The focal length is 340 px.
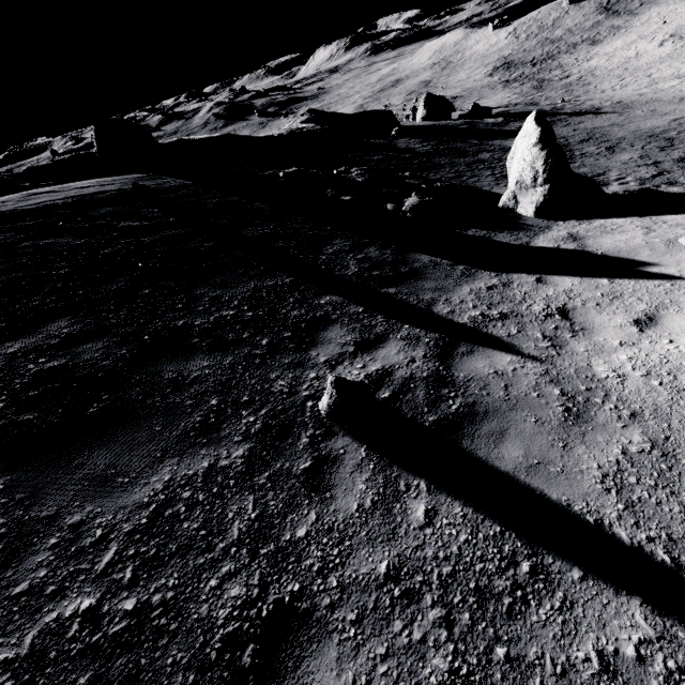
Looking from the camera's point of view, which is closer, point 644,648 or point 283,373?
point 644,648

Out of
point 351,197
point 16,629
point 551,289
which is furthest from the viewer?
point 351,197

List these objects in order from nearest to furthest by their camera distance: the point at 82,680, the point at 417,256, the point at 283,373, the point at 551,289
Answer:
1. the point at 82,680
2. the point at 283,373
3. the point at 551,289
4. the point at 417,256

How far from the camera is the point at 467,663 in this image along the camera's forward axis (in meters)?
2.25

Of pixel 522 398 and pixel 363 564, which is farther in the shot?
pixel 522 398

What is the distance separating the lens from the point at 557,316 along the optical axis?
5.69 meters

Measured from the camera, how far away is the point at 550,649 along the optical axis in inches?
90.1

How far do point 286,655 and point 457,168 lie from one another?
18.6 metres

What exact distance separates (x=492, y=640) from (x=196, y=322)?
17.2 feet

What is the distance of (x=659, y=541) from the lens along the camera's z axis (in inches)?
110

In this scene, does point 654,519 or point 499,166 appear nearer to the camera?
point 654,519

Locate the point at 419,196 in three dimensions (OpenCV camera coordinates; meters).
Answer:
(2.63, -5.01, 11.75)

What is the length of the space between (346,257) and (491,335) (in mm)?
3994

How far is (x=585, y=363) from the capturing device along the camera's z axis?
4648mm

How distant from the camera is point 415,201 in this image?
11133 millimetres

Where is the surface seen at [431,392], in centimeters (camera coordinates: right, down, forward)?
(113, 63, 432)

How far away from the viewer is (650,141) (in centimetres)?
1889

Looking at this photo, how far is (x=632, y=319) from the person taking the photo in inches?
207

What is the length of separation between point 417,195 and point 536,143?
365 cm

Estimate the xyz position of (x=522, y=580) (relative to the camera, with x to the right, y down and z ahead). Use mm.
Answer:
(1377, 1818, 2615)

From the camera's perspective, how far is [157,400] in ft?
13.7

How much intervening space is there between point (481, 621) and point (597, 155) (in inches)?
899

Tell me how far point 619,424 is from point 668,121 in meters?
30.0
